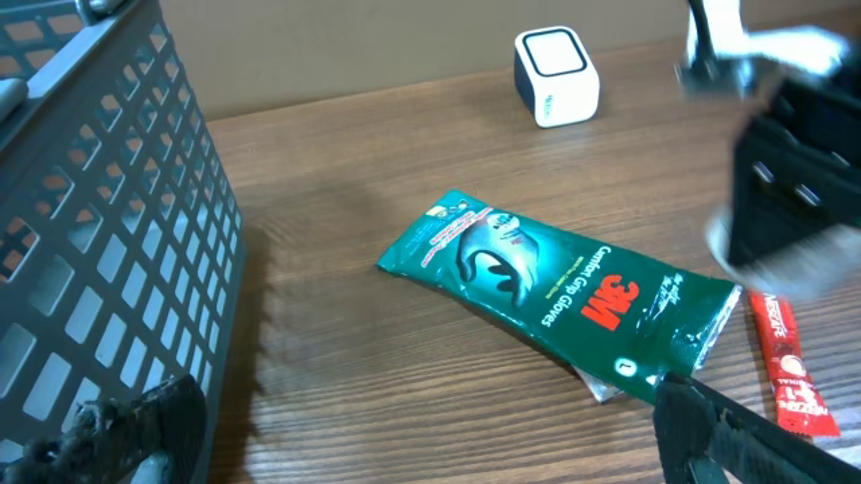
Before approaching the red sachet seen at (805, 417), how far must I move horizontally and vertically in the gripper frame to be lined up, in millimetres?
265 to the right; 174 down
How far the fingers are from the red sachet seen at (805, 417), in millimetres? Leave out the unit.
351
